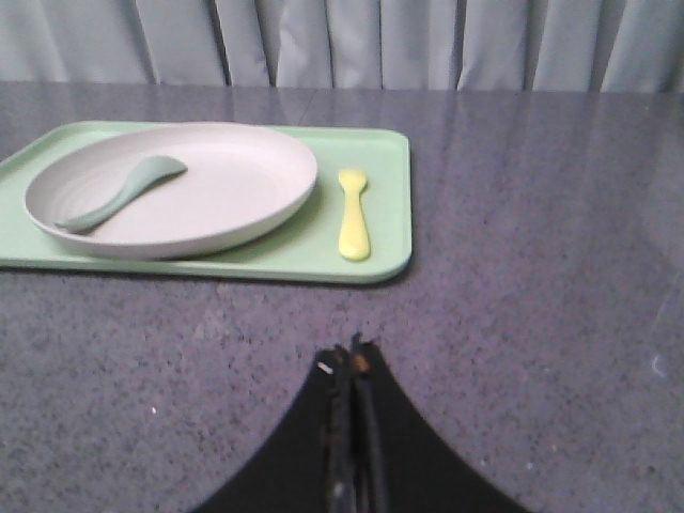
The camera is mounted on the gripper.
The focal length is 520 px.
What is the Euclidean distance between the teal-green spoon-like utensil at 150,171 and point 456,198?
26.7 centimeters
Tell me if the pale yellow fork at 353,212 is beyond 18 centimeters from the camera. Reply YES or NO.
YES
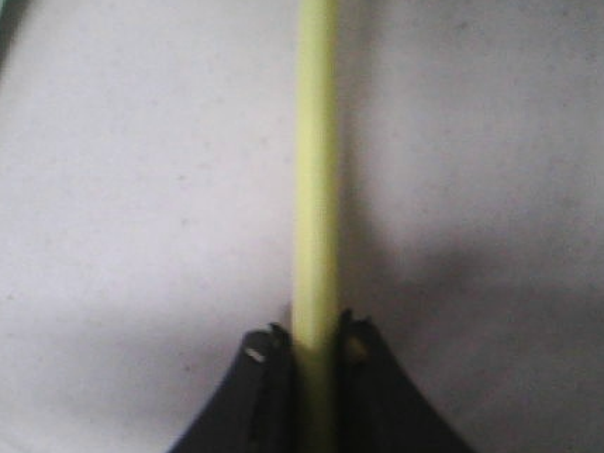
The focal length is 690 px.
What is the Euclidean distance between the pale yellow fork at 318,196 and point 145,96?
4.0 centimeters
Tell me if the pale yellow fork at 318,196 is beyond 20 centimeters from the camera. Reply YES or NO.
NO
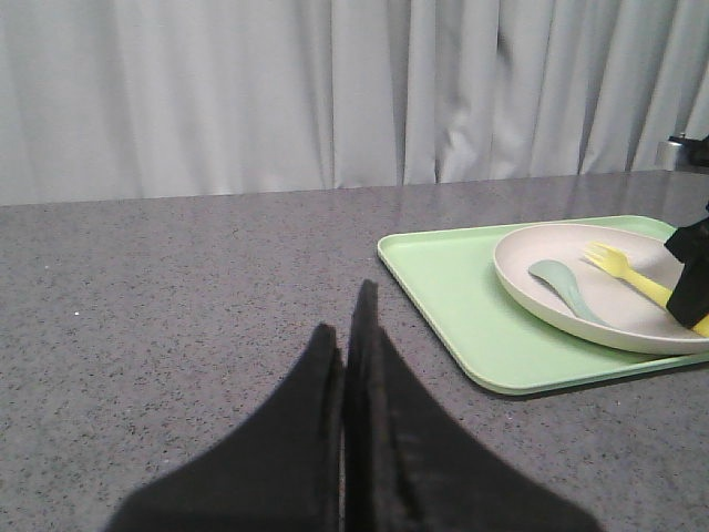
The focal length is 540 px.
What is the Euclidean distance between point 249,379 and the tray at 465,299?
21.8 centimeters
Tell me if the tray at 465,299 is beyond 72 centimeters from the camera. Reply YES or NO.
NO
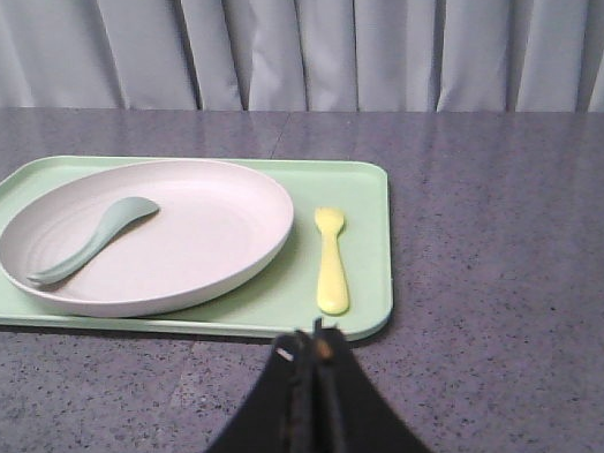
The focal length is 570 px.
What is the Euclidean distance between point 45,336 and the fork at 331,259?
20.7 centimeters
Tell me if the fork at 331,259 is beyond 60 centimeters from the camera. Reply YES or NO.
NO
